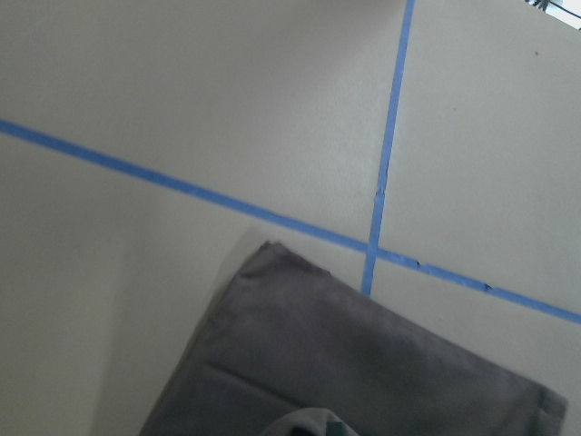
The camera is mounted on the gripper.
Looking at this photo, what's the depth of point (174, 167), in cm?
It's 35.1 centimeters away.

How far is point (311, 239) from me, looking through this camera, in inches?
Depth: 14.6 inches.

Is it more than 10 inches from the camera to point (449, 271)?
Yes

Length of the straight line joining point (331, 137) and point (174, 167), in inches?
approx 6.0 inches

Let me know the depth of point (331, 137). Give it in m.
0.407 meters.

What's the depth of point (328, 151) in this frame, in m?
It's about 0.401 meters away.

